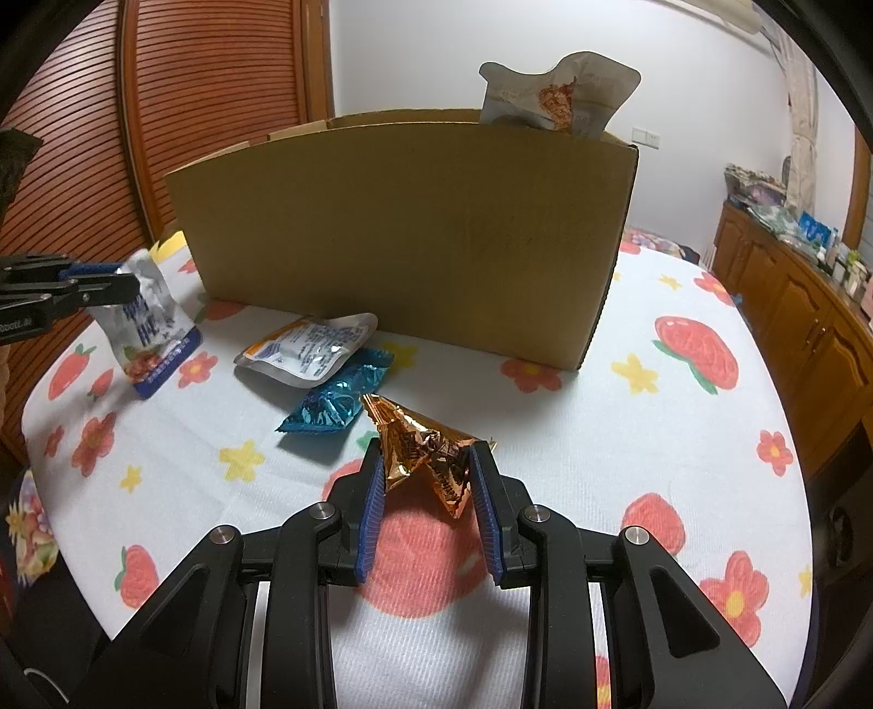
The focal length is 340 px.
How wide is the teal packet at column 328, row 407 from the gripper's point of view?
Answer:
Approx. 2.2 cm
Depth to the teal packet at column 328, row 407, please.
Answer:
Approx. 14.5 cm
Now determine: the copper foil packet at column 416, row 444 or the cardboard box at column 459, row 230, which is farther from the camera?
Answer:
The cardboard box
